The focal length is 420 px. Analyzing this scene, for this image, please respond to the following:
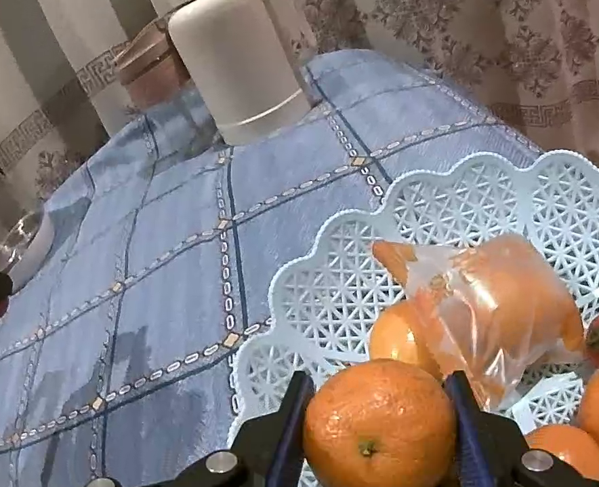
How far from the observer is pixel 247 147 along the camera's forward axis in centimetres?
46.6

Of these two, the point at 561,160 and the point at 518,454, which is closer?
the point at 518,454

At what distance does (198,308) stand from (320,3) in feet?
1.87

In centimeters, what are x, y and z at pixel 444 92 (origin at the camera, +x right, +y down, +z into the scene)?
(14.9, -16.5, 40.6)

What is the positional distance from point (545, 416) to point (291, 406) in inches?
4.61

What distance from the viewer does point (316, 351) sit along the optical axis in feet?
0.62

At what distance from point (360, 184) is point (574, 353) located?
213mm

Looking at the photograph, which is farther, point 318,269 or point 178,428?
point 178,428

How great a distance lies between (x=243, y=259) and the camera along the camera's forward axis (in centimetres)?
31.5

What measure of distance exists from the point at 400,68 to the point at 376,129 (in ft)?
0.60

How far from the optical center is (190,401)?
237 millimetres

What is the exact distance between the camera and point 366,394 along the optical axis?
0.09 meters

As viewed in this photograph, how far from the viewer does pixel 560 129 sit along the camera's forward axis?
2.396 ft

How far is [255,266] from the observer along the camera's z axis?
30.2 centimetres

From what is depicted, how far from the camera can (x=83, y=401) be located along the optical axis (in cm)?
28.3

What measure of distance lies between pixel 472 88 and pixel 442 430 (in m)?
0.80

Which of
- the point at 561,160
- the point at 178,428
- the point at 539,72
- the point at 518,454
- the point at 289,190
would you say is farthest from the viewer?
the point at 539,72

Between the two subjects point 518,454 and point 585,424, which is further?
point 585,424

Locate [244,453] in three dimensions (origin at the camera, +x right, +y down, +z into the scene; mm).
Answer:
(-13, 45, 82)

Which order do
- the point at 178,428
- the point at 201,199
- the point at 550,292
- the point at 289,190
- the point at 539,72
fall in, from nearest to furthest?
the point at 550,292 < the point at 178,428 < the point at 289,190 < the point at 201,199 < the point at 539,72

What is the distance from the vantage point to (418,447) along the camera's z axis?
0.273 feet

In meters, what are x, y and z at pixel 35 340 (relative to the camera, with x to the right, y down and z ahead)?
(-0.302, 0.097, 0.391)

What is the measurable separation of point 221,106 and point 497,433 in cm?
46.0
